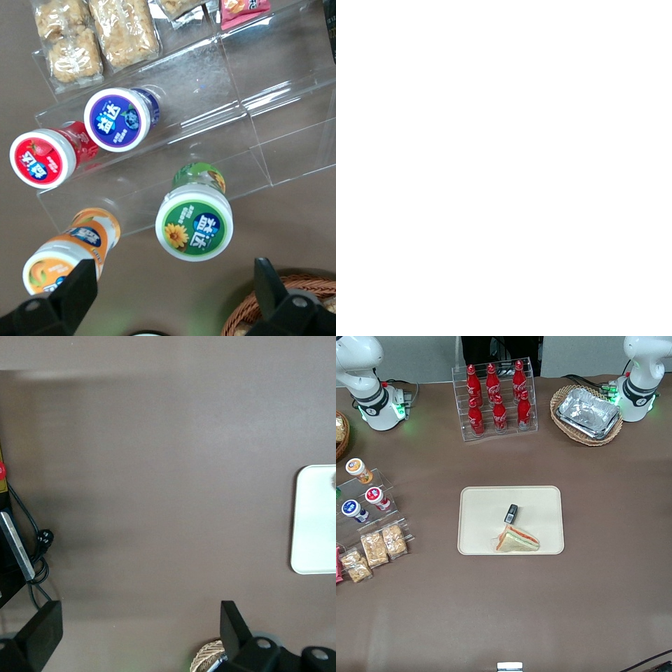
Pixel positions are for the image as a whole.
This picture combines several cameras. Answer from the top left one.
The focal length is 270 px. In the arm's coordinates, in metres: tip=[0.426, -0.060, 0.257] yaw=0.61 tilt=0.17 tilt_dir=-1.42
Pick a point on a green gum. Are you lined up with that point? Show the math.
Green gum: pixel (195, 217)
Where the gripper would land: (185, 230)
Error right in the picture ~ 0.008 m
Error up in the picture ~ 0.009 m
Picture right, in the arm's axes = (cos(yaw), sin(yaw)) = (cos(0.61), sin(0.61)) = (0.820, 0.573)
Picture up, in the arm's axes = (-sin(yaw), cos(yaw)) = (-0.573, 0.820)
Move = error right * picture right + error up * picture up = 0.008 * (0.820, 0.573) + 0.009 * (-0.573, 0.820) = (0.001, 0.012) m
Target = tip + move = (0.426, -0.060) + (0.001, 0.012) = (0.427, -0.048) m
Distance to move = sqrt(0.001**2 + 0.012**2) = 0.012 m
Lined up (within 0.02 m)? 0.012 < 0.02, so yes
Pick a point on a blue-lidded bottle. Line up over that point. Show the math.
Blue-lidded bottle: pixel (119, 118)
Where the gripper would land: (185, 230)
Error right in the picture ~ -0.061 m
Error up in the picture ~ 0.073 m
Picture right, in the arm's axes = (cos(yaw), sin(yaw)) = (cos(0.61), sin(0.61)) = (0.820, 0.573)
Picture up, in the arm's axes = (-sin(yaw), cos(yaw)) = (-0.573, 0.820)
Move = error right * picture right + error up * picture up = -0.061 * (0.820, 0.573) + 0.073 * (-0.573, 0.820) = (-0.092, 0.025) m
Target = tip + move = (0.426, -0.060) + (-0.092, 0.025) = (0.334, -0.035) m
Distance to move = sqrt((-0.092)**2 + 0.025**2) = 0.095 m
Already lined up (within 0.02 m)? 0.095 >= 0.02, so no
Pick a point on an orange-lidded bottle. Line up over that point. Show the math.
Orange-lidded bottle: pixel (66, 260)
Where the gripper would land: (185, 230)
Error right in the picture ~ -0.091 m
Error up in the picture ~ -0.027 m
Picture right, in the arm's axes = (cos(yaw), sin(yaw)) = (cos(0.61), sin(0.61)) = (0.820, 0.573)
Picture up, in the arm's axes = (-sin(yaw), cos(yaw)) = (-0.573, 0.820)
Move = error right * picture right + error up * picture up = -0.091 * (0.820, 0.573) + (-0.027) * (-0.573, 0.820) = (-0.059, -0.074) m
Target = tip + move = (0.426, -0.060) + (-0.059, -0.074) = (0.367, -0.134) m
Distance to move = sqrt((-0.059)**2 + (-0.074)**2) = 0.095 m
Already lined up (within 0.02 m)? 0.095 >= 0.02, so no
